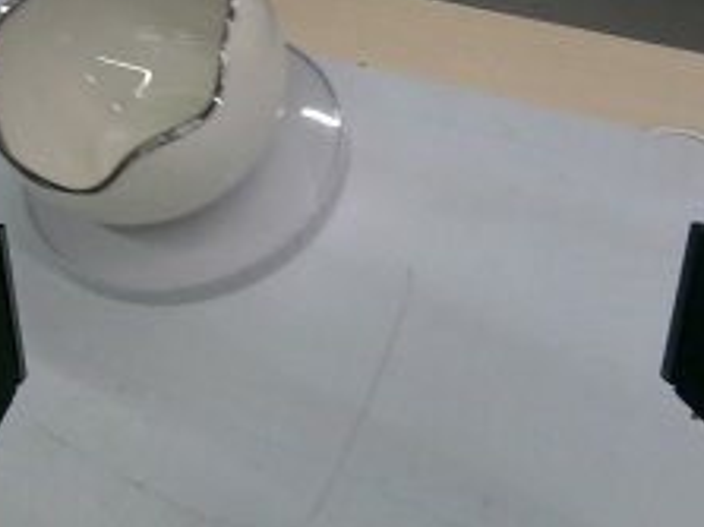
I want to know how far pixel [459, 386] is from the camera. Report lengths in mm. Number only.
287
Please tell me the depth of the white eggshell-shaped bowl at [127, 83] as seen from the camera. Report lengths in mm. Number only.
335
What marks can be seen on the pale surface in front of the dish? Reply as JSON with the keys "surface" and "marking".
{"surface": "pale grey-white", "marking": "thin, faint dark lines"}
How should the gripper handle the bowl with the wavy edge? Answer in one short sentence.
Grip it gently and keep it level, since it looks smooth and possibly breakable.
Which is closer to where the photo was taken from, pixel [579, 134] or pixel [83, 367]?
pixel [83, 367]
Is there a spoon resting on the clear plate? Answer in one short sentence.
No, there is no spoon on the visible part of the clear plate.
